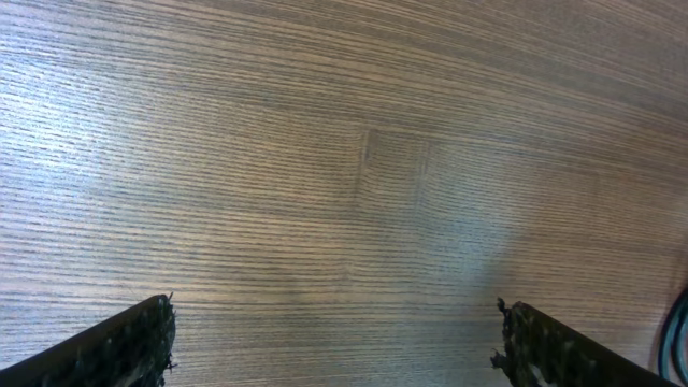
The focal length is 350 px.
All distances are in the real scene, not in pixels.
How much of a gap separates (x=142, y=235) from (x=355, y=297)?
10.8cm

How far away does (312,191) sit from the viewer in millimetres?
177

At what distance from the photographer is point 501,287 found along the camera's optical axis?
0.216 metres

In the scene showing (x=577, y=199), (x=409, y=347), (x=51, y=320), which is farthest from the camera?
(x=577, y=199)

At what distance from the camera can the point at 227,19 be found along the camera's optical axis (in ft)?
0.526

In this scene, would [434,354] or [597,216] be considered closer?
[434,354]

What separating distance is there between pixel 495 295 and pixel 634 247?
12.3cm

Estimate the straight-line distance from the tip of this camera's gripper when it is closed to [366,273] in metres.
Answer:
0.094

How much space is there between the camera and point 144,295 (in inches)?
6.19

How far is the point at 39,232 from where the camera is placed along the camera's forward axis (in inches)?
5.68

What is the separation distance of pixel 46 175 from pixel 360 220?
0.462 ft

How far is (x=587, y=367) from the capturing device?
66mm

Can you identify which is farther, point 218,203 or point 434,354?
point 434,354

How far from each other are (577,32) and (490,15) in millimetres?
67

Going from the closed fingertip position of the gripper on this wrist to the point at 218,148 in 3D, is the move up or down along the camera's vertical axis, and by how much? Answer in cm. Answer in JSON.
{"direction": "up", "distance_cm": 5.5}

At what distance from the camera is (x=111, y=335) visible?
71 millimetres

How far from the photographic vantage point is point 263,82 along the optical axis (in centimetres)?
16.7

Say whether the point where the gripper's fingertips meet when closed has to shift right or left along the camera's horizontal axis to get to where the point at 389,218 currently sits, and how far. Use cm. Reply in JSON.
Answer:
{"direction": "right", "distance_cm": 2.5}

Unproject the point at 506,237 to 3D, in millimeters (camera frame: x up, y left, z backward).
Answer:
(-26, -100, -215)

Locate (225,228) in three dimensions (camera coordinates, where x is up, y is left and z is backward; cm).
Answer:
(-1.6, 5.7, -16.6)

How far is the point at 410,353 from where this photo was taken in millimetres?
200

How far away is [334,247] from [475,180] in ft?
0.304

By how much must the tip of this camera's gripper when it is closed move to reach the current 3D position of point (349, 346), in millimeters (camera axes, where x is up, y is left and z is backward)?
(-49, -4, -93)

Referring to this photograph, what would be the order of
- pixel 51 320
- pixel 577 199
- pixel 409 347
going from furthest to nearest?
pixel 577 199
pixel 409 347
pixel 51 320

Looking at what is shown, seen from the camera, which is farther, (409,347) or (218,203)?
(409,347)

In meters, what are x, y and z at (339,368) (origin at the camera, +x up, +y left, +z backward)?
(-0.094, 0.003, -0.188)

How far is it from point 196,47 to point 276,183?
0.234ft
